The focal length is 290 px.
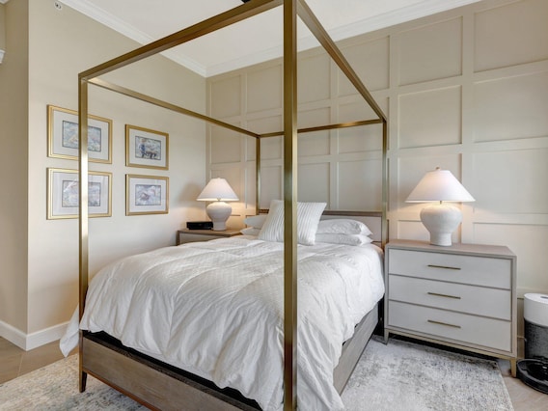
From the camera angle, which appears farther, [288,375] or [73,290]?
[73,290]

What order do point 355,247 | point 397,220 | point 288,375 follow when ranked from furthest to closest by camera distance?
point 397,220
point 355,247
point 288,375

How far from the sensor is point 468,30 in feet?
8.08

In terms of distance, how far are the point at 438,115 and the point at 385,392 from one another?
7.39 feet

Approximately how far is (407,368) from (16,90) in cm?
370

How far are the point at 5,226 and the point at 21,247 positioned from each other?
343 mm

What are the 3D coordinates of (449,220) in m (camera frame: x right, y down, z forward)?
(1.34, 0.12, 2.21)

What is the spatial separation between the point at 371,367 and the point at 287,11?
2.15 meters

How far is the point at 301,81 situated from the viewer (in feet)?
10.8

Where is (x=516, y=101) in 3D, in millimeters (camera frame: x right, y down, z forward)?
(1942, -829, 2308)

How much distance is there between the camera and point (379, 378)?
73.8 inches

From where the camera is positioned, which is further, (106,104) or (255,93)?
(255,93)

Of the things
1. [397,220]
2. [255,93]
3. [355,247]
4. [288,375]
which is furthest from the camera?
[255,93]

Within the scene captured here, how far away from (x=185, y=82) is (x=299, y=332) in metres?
3.60

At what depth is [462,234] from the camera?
2.50 metres

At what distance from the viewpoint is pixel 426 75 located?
2.65 metres

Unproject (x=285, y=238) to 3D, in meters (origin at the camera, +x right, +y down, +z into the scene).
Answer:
(0.04, 0.12, 1.04)

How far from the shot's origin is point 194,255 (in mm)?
1872

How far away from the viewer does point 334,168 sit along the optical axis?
3.08m

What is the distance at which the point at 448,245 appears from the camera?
7.44 ft

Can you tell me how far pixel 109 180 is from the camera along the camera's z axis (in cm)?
294

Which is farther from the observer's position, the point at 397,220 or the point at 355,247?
the point at 397,220

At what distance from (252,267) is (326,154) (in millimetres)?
1906
